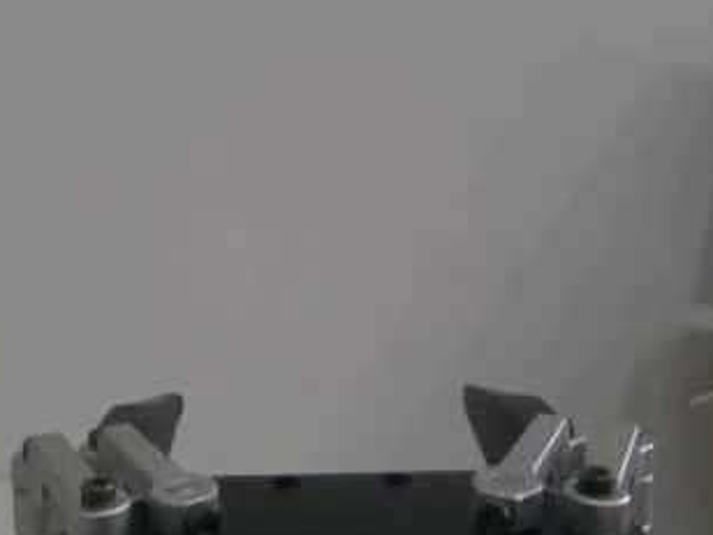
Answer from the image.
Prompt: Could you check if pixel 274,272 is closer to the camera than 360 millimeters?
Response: no

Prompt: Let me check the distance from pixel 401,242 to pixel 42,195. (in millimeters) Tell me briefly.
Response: In the real scene, pixel 401,242 and pixel 42,195 are separated by 263 millimeters, point to point.

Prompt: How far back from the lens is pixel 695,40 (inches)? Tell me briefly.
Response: Measured from the camera, pixel 695,40 is 26.6 inches away.

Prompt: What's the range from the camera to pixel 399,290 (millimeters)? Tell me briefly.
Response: Seen from the camera, pixel 399,290 lies at a depth of 587 millimeters.

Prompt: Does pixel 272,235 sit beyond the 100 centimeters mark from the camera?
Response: no

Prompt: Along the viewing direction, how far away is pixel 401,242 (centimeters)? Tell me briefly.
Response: Pixel 401,242 appears at a camera distance of 58.7 centimeters.

